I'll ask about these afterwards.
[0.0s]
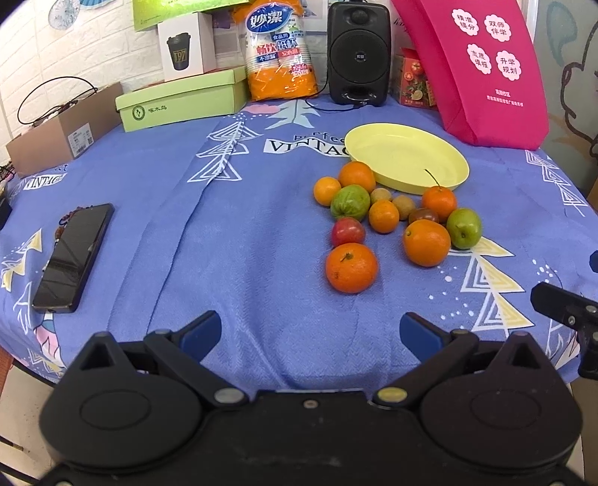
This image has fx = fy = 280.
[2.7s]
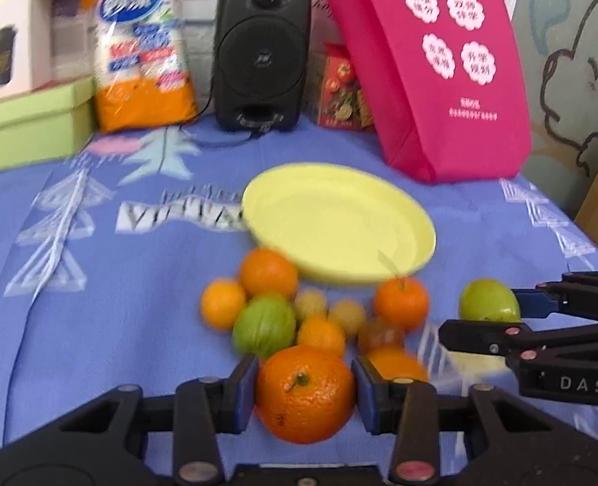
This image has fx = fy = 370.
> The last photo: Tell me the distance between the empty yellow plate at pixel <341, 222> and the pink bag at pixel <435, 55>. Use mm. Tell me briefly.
About 333 millimeters.
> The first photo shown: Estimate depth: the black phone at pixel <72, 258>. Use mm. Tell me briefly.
It's about 249 millimeters away.
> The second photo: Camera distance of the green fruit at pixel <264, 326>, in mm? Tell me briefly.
223 millimeters or so.
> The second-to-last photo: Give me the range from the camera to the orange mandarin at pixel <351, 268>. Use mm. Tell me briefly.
Maybe 220 millimeters.
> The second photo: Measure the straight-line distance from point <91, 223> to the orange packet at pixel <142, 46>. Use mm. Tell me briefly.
They're about 299 millimeters apart.
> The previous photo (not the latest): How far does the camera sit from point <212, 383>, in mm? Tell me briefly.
Roughly 65 millimeters.
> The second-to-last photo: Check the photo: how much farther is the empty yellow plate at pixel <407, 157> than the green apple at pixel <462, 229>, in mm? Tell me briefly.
Around 148 millimeters, I think.
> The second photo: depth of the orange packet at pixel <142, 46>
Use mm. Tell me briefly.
About 455 millimeters from the camera.
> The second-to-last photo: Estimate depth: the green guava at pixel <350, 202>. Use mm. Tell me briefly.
I'd say 278 millimeters.
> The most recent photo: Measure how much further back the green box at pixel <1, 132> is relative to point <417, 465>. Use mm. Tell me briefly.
312 millimeters farther.
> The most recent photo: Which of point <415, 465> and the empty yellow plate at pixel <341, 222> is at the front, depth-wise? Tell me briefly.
Going with point <415, 465>.
